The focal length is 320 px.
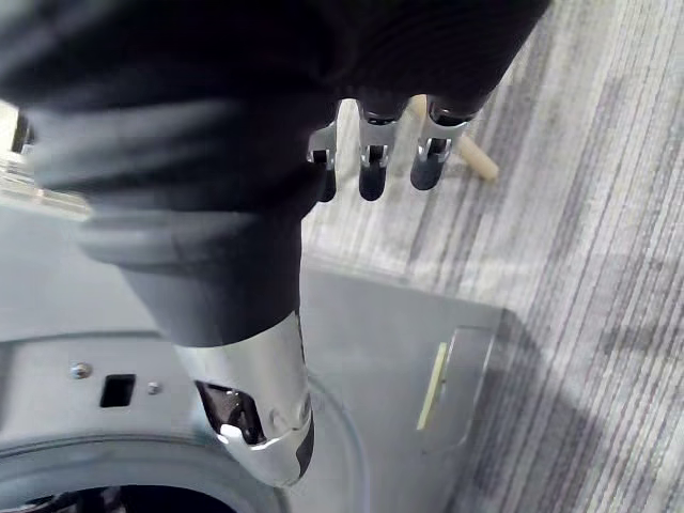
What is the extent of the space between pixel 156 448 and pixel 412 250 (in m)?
0.479

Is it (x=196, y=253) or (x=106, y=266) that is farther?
(x=106, y=266)

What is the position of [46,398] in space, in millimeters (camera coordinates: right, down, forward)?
(-136, 62, 151)

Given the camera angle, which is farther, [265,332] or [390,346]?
[390,346]

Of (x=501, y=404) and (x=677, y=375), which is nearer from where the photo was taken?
(x=677, y=375)

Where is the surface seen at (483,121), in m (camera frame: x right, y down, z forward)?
(0.241, -0.235, 0.516)

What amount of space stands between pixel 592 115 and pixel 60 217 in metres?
0.556

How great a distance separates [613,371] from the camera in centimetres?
35.2

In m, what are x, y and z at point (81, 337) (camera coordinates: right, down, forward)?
(-0.121, 0.034, 0.155)

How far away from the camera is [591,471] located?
35.0 centimetres

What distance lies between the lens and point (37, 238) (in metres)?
0.152

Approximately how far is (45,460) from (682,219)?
1.841 feet

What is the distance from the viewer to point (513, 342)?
1.411 feet

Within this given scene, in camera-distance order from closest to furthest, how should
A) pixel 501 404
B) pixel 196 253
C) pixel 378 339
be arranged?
pixel 196 253 < pixel 378 339 < pixel 501 404

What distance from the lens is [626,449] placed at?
0.333 metres

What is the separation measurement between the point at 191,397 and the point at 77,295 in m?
0.086

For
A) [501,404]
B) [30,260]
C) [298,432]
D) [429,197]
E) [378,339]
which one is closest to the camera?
[298,432]

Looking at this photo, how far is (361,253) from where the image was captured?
2.203 feet

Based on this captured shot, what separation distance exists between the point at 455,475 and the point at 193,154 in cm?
54.5

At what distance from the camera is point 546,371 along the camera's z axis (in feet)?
1.303

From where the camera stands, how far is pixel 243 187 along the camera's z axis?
0.050m

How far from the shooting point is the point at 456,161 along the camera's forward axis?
53.8cm

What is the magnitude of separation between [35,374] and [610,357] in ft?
1.626
